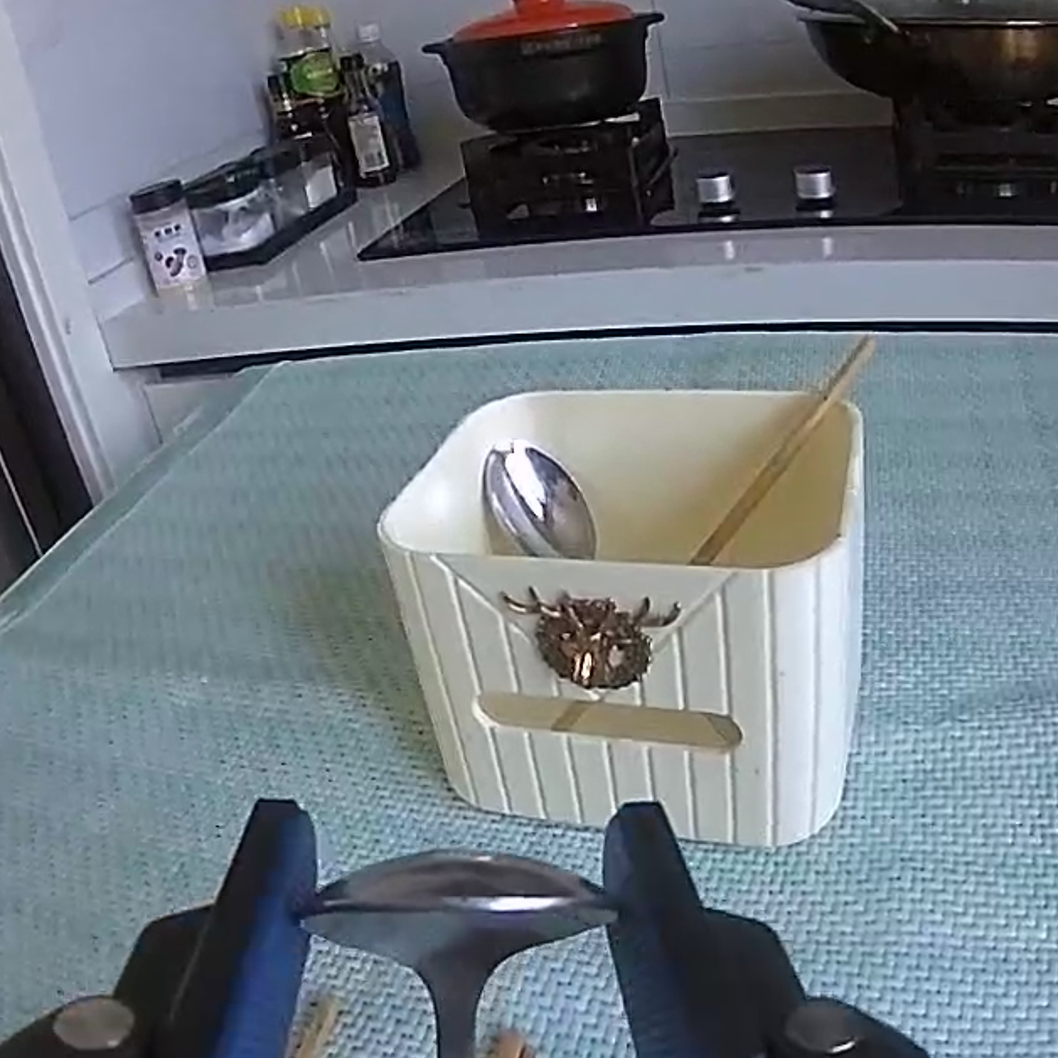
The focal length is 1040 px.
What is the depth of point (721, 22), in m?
1.135
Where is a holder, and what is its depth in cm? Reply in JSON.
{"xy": [639, 720], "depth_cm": 35.0}
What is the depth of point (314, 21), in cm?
121.6
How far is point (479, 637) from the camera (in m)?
0.353
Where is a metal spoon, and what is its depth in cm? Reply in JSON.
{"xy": [462, 897], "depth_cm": 10.5}
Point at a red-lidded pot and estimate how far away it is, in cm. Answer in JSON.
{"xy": [546, 54], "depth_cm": 91.3}
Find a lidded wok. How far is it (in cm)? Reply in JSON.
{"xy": [951, 37], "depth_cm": 72.2}
